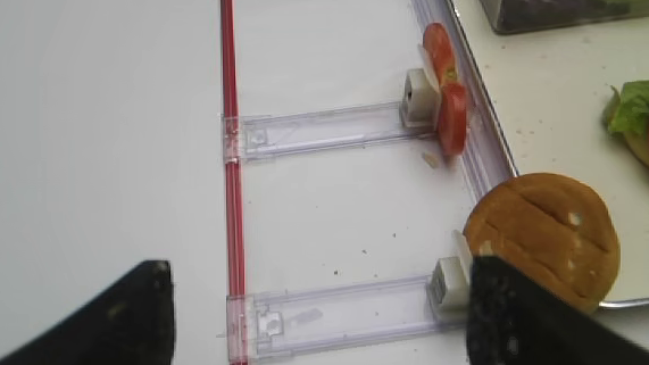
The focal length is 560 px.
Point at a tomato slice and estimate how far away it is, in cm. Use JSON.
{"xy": [454, 109], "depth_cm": 34.5}
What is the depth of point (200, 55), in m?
0.458
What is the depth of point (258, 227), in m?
0.367
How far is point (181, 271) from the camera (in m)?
0.353
